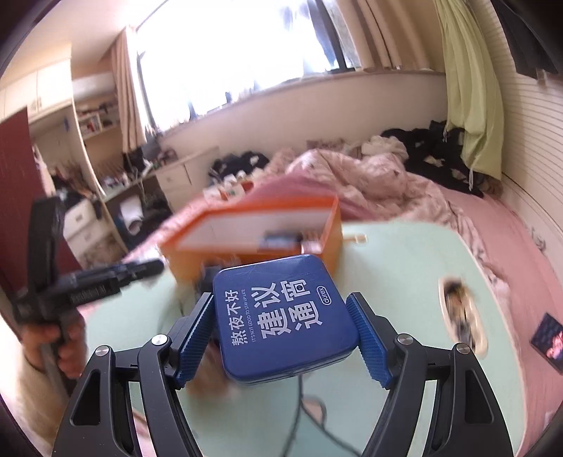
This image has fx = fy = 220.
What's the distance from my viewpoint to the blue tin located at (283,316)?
9.3 centimeters.
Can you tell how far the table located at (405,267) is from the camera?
22.9 centimeters.
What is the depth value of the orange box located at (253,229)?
35.8 centimeters.
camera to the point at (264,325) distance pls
9.0 centimeters.
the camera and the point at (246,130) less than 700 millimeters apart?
No.
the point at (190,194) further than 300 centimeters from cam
No.
